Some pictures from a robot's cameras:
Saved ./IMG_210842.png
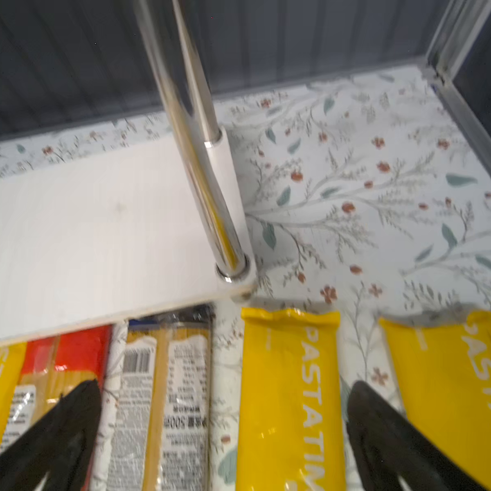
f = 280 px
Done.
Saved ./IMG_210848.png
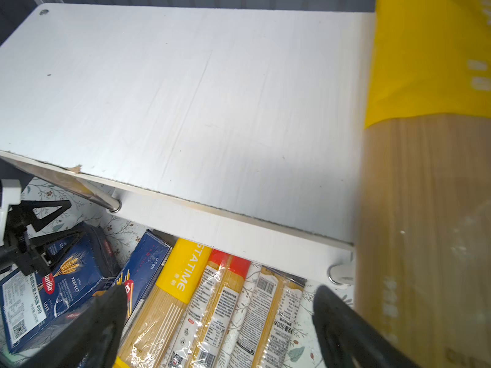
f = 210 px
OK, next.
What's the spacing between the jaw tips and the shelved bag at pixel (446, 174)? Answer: 11.9 cm
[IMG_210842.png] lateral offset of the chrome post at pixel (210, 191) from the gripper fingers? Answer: left by 0.6 cm
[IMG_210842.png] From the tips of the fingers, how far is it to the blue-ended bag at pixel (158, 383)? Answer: 18.1 cm
